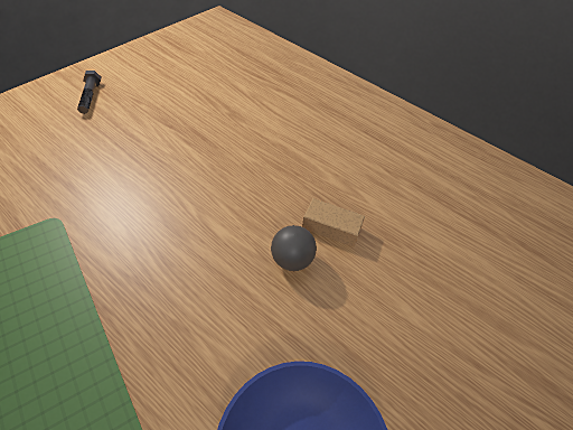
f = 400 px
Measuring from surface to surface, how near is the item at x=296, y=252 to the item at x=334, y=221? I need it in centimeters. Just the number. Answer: 1.7
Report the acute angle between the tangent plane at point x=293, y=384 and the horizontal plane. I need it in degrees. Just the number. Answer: 45
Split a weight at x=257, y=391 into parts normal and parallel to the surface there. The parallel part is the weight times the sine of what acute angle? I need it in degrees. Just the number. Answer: 54
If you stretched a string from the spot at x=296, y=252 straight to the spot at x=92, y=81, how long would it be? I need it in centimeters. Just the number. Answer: 35.5
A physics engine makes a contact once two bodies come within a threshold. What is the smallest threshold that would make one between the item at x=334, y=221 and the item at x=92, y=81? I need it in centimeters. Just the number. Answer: 28.8
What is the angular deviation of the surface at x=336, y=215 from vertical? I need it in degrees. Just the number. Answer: 90
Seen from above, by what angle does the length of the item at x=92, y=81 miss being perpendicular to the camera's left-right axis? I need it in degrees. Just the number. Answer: 11
